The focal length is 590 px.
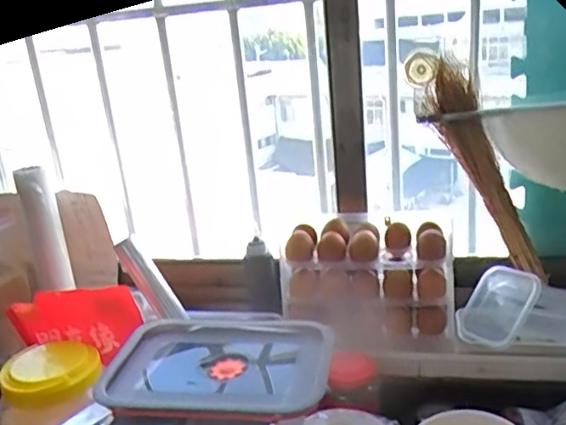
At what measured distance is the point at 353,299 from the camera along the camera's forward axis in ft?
2.878

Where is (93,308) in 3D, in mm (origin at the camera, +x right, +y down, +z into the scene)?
(-256, 130, 803)

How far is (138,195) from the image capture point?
107.2 cm

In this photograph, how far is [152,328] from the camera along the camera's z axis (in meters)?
0.650

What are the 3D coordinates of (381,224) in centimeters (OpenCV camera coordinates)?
(16.0, 2.0, 96.7)

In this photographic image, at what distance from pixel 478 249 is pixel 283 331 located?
56.2 cm

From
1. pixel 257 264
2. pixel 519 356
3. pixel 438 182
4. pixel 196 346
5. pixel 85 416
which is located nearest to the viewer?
pixel 196 346

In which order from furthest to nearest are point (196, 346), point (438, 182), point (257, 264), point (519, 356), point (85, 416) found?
point (438, 182)
point (257, 264)
point (519, 356)
point (85, 416)
point (196, 346)

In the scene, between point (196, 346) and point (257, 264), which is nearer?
point (196, 346)

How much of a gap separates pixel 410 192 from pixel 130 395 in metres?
0.620

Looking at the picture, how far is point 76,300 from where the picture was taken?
2.617 feet

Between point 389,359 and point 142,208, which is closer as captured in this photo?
point 389,359

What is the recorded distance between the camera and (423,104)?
851mm

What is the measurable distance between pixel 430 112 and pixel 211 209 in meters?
0.516

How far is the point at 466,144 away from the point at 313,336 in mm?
409

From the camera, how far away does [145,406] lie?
1.711ft

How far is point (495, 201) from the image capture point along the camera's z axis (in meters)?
0.873

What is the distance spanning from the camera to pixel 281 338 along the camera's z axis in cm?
62.0

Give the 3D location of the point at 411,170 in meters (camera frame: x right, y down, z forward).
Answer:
(0.218, -0.071, 1.002)

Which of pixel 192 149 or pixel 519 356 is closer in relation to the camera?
pixel 519 356

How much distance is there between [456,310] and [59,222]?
646 millimetres

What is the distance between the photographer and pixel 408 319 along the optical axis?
87.5 centimetres

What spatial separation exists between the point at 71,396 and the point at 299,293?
34.6cm
